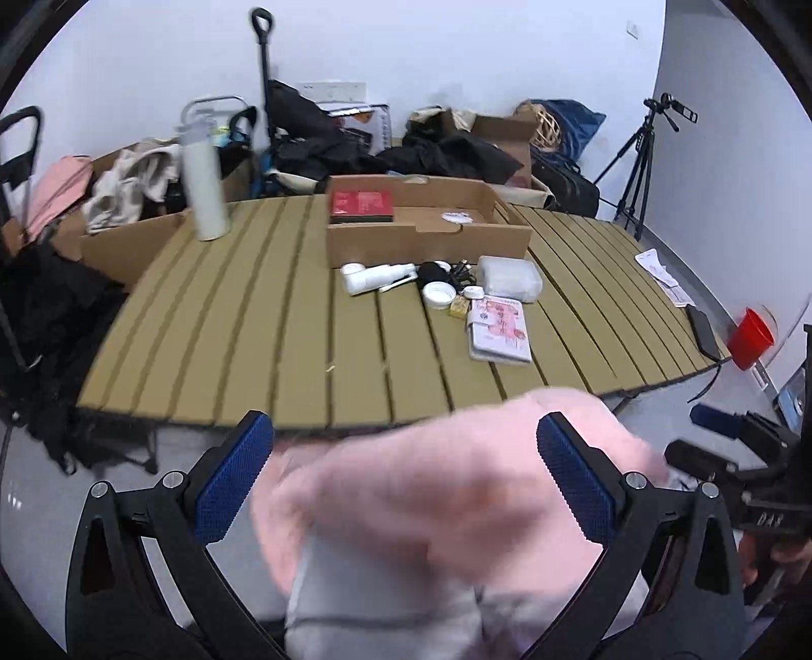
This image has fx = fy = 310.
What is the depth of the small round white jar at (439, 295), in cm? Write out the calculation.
Physical size ≈ 4.4 cm
Endpoints: (423, 295), (456, 295)
Apparent size = 456 - 423 = 33 px
Distance from the camera = focal length × physical size / apparent size = 310 × 4.4 / 33 = 41.3 cm
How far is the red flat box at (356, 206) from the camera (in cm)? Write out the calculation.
Physical size ≈ 11.0 cm
Endpoints: (329, 206), (393, 206)
Apparent size = 393 - 329 = 64 px
Distance from the camera = focal length × physical size / apparent size = 310 × 11.0 / 64 = 53.3 cm
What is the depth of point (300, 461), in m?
0.25
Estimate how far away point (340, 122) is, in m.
0.89
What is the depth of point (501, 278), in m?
0.41
